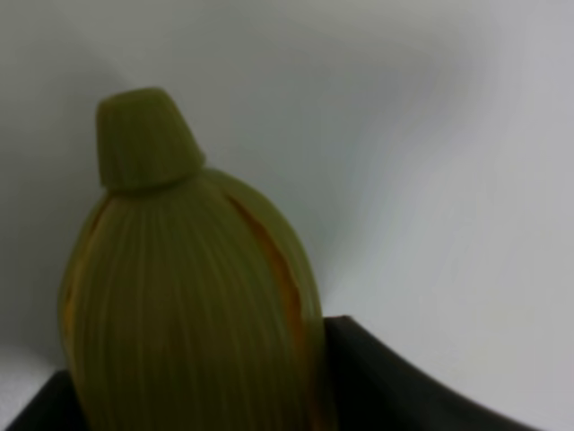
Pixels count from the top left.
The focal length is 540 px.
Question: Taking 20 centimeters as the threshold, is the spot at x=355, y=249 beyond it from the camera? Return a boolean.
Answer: false

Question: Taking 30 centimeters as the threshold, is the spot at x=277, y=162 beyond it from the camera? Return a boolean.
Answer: false

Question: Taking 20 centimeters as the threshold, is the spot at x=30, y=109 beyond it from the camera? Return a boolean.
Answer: false

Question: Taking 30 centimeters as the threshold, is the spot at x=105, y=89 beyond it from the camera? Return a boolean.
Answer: false

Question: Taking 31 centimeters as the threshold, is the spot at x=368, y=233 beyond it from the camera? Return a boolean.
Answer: false

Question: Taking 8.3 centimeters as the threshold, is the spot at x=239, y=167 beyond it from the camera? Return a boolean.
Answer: true

